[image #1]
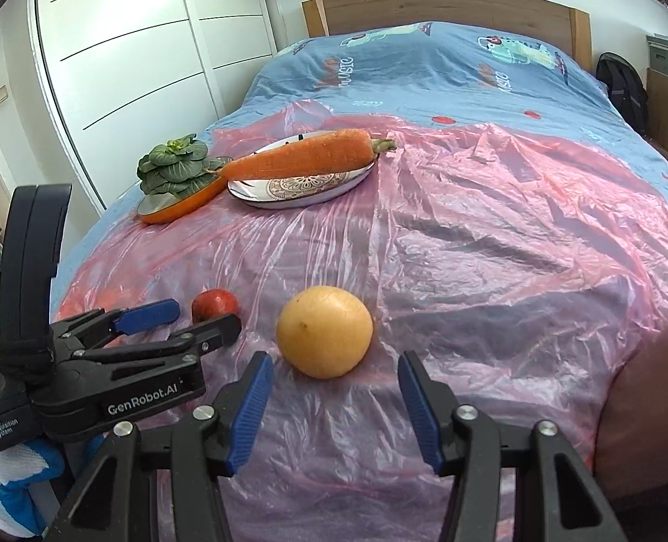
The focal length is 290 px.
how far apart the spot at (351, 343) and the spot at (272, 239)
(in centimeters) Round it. Straight line: 14 cm.
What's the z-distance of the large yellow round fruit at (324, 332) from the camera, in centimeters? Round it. The depth is 14 cm.
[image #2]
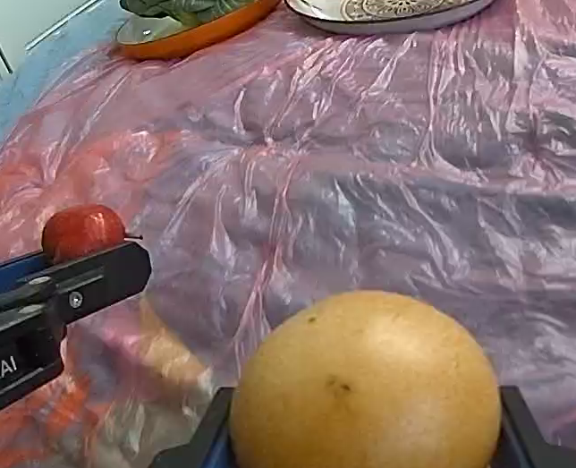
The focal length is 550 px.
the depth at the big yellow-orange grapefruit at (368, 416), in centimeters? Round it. 8 cm or so.
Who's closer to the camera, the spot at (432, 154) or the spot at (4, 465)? the spot at (4, 465)
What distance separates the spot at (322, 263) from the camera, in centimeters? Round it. It's about 24 cm away.
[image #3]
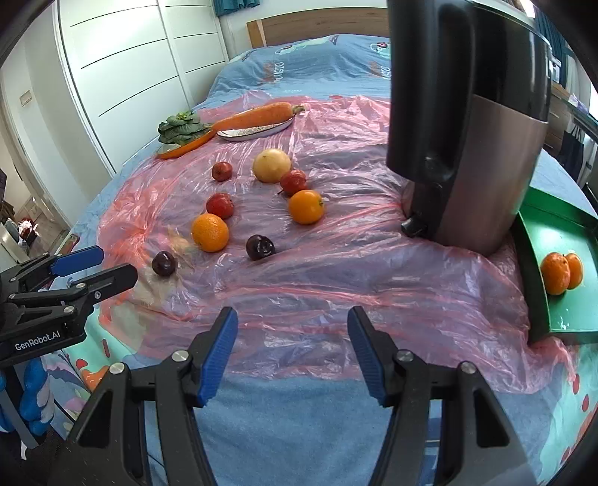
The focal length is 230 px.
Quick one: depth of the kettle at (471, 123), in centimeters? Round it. Roughly 11 cm.
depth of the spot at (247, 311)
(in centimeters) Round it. About 19 cm from the camera.
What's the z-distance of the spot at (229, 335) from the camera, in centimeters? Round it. Approximately 10 cm.
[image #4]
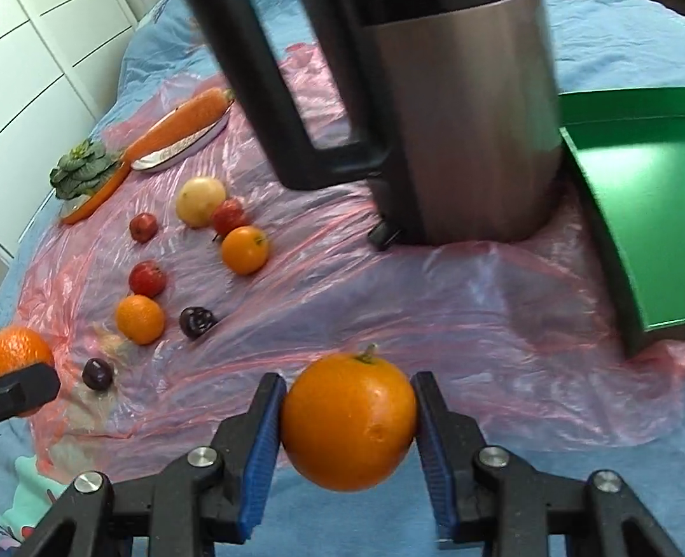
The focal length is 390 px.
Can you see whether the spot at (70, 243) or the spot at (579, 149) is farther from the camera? It would be the spot at (70, 243).
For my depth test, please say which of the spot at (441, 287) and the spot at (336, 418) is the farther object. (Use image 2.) The more distant is the spot at (441, 287).
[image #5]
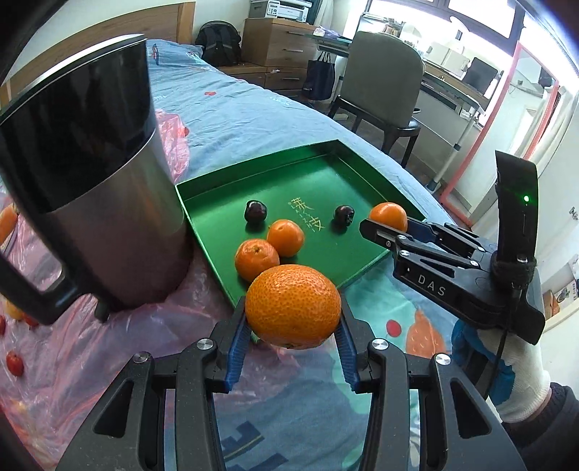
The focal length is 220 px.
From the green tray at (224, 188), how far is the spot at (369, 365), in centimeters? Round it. approx 30 cm
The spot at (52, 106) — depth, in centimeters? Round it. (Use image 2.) 44 cm, roughly.
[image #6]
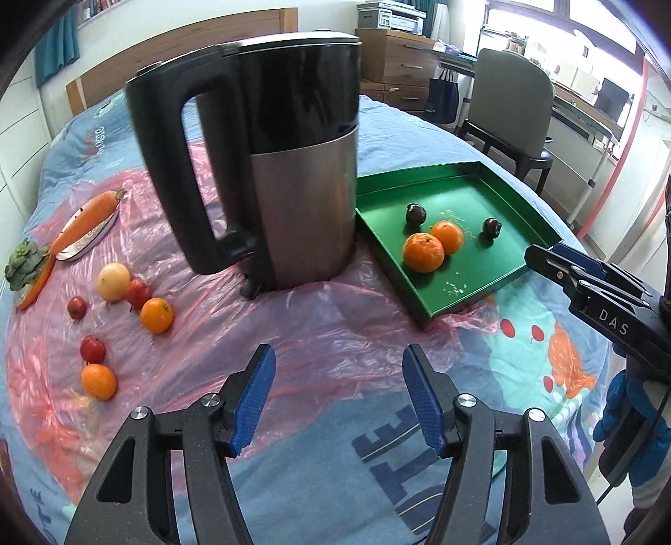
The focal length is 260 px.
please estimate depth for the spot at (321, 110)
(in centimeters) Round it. That's 14 cm.
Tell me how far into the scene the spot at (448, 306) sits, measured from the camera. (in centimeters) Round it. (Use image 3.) Roughly 15 cm.
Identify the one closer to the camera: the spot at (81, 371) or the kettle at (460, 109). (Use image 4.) The kettle at (460, 109), I think.
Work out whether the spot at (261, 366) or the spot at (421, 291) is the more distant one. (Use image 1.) The spot at (421, 291), it's more distant.
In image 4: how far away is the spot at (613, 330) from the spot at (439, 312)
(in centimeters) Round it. My estimate is 10 cm.
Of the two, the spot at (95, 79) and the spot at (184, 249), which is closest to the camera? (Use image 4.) The spot at (184, 249), it seems.
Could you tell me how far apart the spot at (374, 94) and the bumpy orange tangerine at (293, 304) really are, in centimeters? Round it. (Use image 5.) Somewhere around 115 cm.
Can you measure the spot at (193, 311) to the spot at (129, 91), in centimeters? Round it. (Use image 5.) About 19 cm apart.
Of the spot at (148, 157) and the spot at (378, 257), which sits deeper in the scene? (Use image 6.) The spot at (378, 257) is further.
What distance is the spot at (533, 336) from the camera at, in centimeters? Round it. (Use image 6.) Roughly 23 cm from the viewpoint.
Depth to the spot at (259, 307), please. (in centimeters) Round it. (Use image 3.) Around 19 cm.
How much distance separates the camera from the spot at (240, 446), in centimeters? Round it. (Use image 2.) The camera is 10 cm from the spot at (240, 446).
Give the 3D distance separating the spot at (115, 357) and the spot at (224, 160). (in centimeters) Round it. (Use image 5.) I get 33 cm.
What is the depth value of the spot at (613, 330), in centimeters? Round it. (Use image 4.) Its depth is about 17 cm.
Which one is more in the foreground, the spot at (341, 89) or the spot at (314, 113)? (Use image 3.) The spot at (314, 113), it seems.
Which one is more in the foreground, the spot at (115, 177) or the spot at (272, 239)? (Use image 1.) It looks like the spot at (272, 239) is nearer.
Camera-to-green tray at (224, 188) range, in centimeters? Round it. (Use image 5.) It's 31 cm away.
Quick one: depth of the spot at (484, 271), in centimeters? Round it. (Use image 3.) Maybe 15 cm.
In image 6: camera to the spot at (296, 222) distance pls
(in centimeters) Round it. That's 21 cm.
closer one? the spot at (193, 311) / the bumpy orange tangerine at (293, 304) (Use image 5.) Going with the bumpy orange tangerine at (293, 304).
